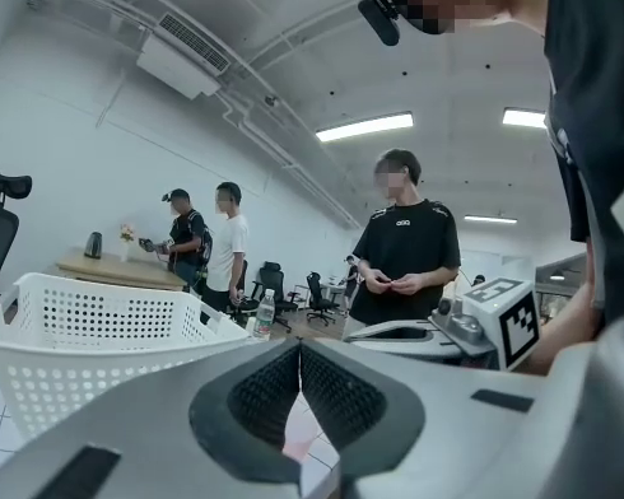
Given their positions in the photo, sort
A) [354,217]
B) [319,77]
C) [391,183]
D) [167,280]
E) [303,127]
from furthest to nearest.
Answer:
[354,217] > [303,127] > [319,77] > [167,280] > [391,183]

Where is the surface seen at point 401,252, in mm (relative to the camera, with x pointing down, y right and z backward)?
(17, 410, -842)

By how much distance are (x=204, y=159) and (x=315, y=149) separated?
2341 millimetres

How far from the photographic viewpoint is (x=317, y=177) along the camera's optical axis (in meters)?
4.241

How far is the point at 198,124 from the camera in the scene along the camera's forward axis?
2102 millimetres

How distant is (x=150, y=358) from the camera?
157 mm

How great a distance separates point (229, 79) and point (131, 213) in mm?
2030

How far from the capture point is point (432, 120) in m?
2.429

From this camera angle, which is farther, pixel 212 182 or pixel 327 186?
pixel 327 186

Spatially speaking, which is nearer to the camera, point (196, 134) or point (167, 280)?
point (167, 280)

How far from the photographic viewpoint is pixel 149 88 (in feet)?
4.690

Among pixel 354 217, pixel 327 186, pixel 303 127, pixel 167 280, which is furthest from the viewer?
pixel 354 217

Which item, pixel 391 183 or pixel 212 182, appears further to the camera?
pixel 212 182

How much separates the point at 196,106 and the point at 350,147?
9.436 feet

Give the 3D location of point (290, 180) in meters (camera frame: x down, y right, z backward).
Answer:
(-1.469, -0.434, -3.884)

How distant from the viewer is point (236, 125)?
2202mm

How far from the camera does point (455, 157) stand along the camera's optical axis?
306.7 cm

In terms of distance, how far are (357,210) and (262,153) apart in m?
3.606

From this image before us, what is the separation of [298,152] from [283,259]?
7.322 ft

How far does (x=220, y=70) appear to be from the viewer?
143.7 cm

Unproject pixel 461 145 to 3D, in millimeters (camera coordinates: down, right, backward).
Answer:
(-1823, 2723, -2736)

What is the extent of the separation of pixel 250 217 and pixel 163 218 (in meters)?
1.403

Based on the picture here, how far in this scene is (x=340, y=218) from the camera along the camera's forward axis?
590.4 centimetres
